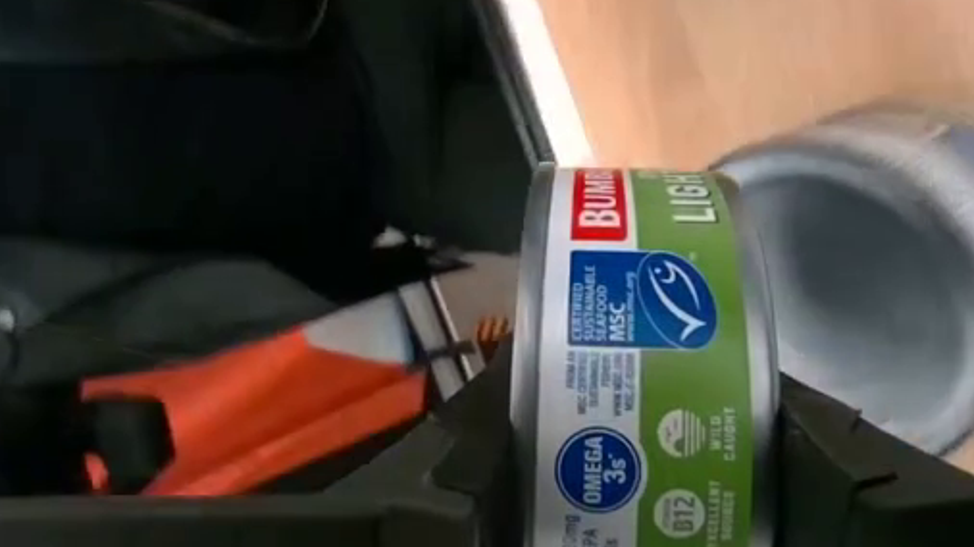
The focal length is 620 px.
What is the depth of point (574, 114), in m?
0.30
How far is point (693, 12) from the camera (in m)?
0.24
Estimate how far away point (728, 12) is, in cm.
23.5
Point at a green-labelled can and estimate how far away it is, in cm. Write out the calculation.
Pixel: (641, 361)
Endpoints: (512, 384), (776, 384)
Span in pixels = 776 - 512 = 264 px
Actual span ~ 3.2 cm
Distance = focal length * actual span / span in pixels = 620 * 3.2 / 264 = 7.5 cm
